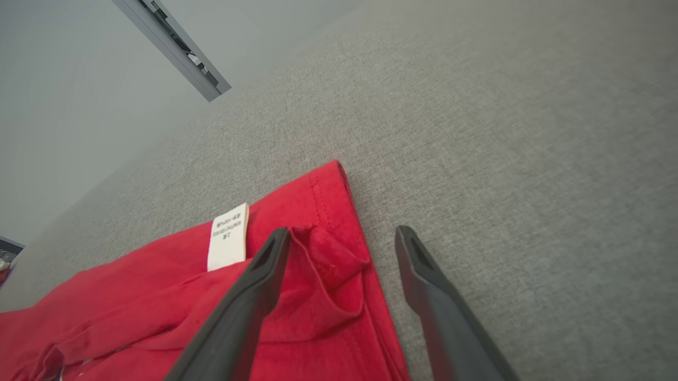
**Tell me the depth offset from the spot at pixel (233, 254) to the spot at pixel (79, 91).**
45.5 cm

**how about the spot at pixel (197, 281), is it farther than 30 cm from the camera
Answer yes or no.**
no

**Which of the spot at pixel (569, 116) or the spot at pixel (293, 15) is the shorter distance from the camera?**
the spot at pixel (569, 116)

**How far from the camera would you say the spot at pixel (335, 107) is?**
18.5 cm

